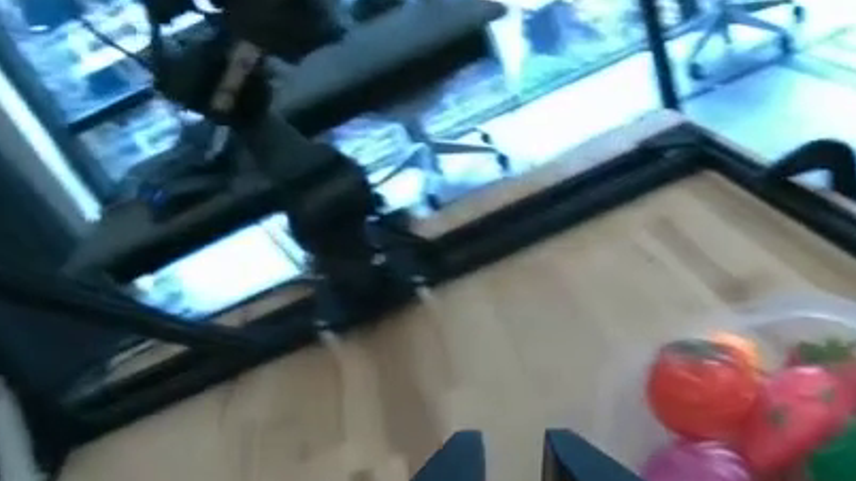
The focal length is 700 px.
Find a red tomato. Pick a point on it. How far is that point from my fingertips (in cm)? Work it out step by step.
Where the fingertips would meet: at (527, 463), depth ≈ 10.9 cm
Red tomato: at (701, 379), depth ≈ 35.5 cm
Forward = object depth - fingertip depth = 35.5 - 10.9 = 24.6 cm
Right of the fingertips ≈ 11.3 cm
Down from the fingertips ≈ -0.1 cm
Distance = √(forward² + right² + down²) = √(24.6² + 11.3² + (-0.1)²) = 27.1 cm
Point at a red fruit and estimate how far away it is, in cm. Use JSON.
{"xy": [833, 352], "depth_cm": 38.1}
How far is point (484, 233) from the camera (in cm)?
72.7
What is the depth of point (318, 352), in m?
0.689
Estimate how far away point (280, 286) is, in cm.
84.1
